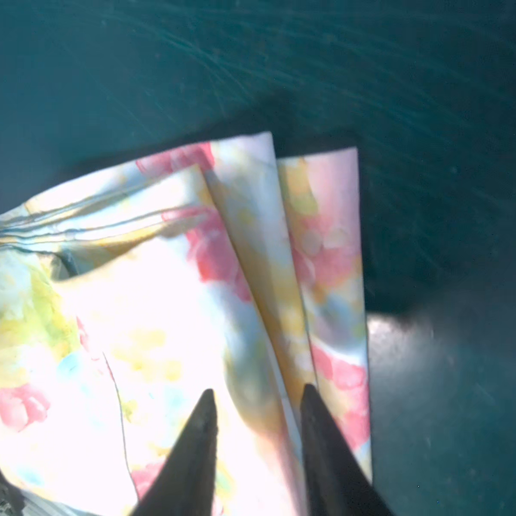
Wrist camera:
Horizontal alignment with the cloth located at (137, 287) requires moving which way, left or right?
I'd say left.
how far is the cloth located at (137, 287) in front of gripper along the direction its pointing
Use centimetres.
Something like 2.8 cm.
